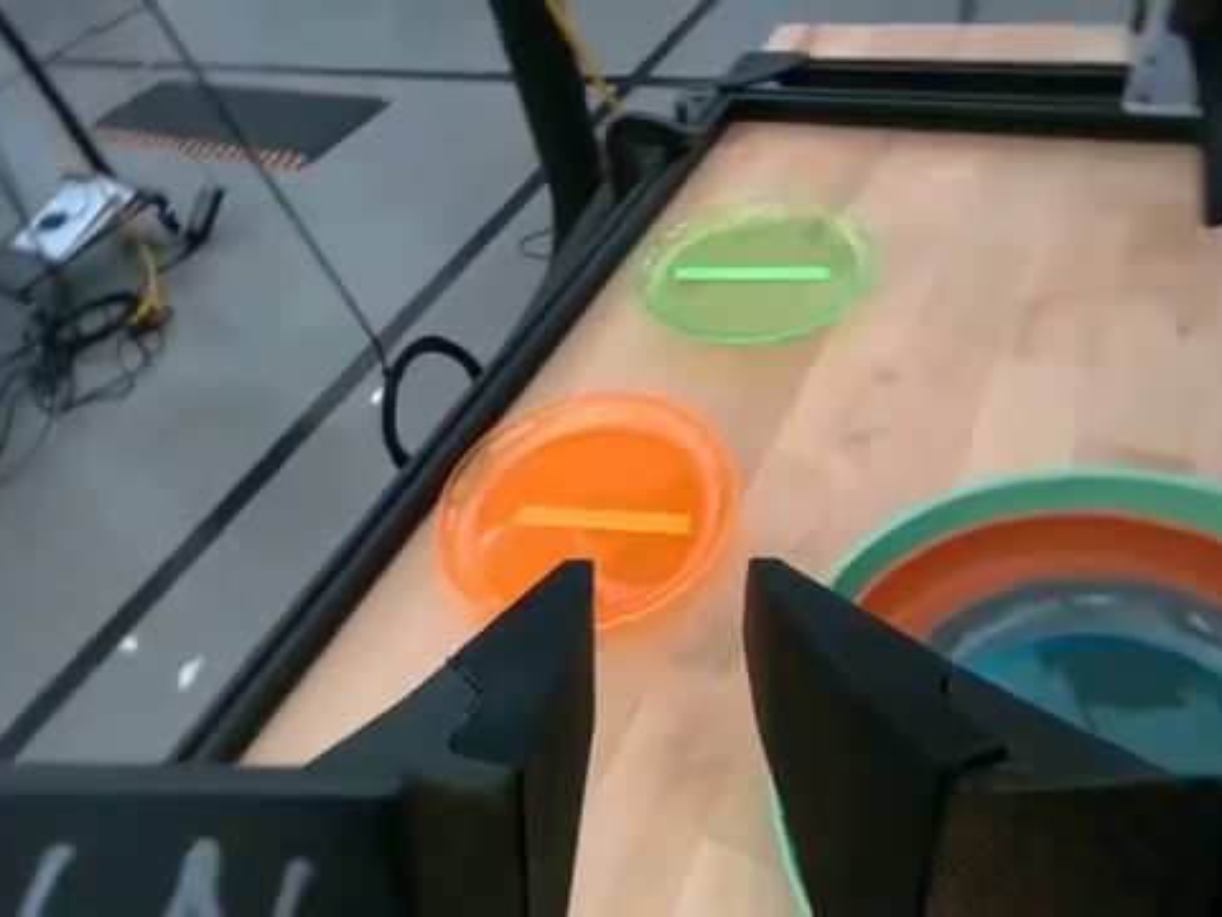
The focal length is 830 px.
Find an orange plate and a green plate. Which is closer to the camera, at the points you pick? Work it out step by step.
Orange plate: pixel (599, 480), depth ≈ 45.1 cm
Green plate: pixel (757, 268), depth ≈ 55.6 cm
Comparison: 45.1 < 55.6
Answer: orange plate
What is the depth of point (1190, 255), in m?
0.483
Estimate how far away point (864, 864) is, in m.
0.070
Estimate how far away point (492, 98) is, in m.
3.102
